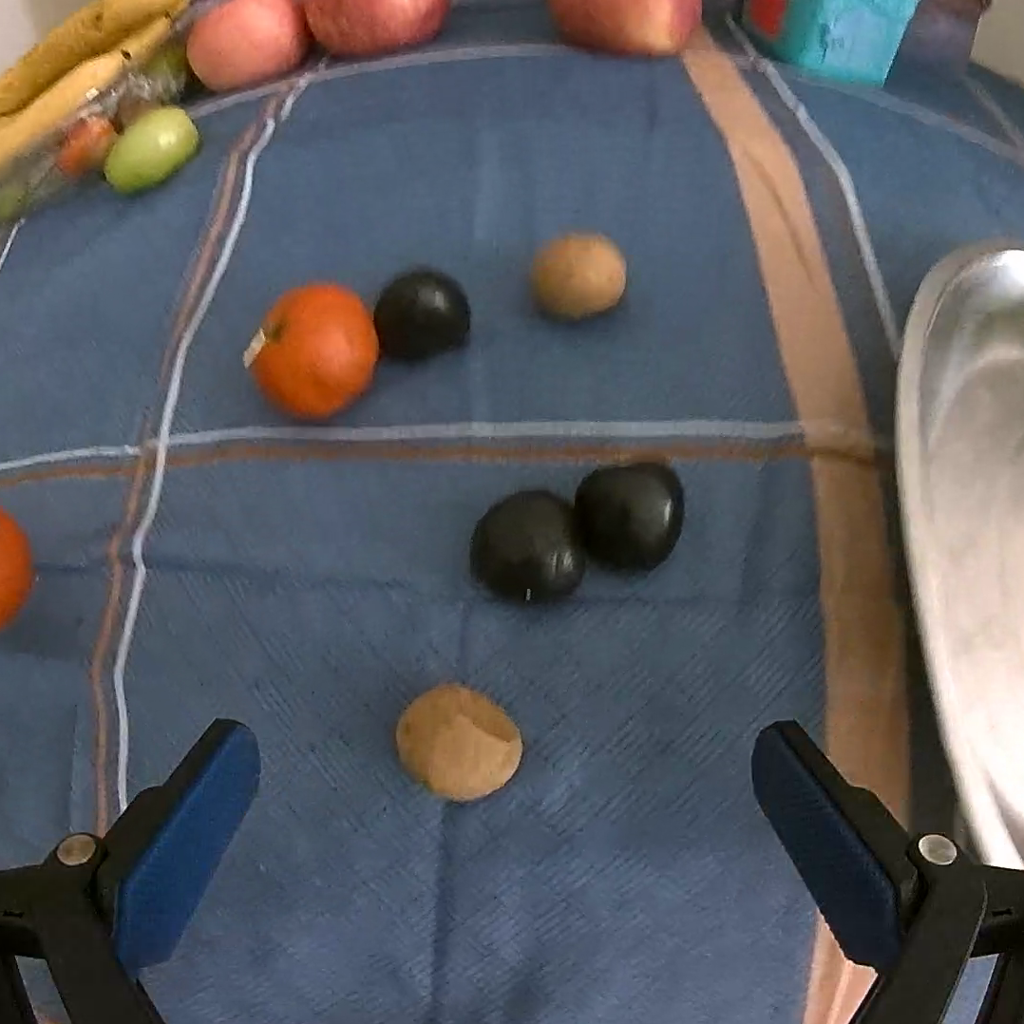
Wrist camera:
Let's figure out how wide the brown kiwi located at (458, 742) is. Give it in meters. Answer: 0.026 m
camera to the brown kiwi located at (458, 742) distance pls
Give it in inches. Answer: 4.5 in
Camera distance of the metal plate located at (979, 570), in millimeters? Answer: 127 mm
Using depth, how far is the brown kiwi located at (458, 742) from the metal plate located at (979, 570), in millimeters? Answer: 151 mm
